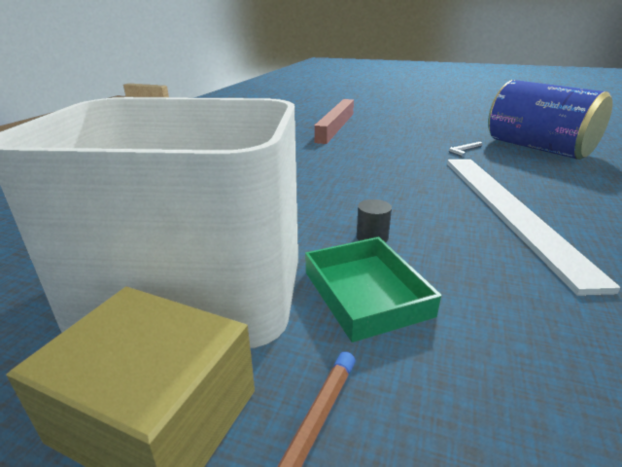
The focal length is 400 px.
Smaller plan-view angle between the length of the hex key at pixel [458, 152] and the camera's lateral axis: 30 degrees
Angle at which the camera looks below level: 30 degrees
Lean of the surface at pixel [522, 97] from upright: 41 degrees
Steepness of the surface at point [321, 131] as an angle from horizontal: 90 degrees
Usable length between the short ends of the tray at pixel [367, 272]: 0.07 metres
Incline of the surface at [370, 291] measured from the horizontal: 0 degrees
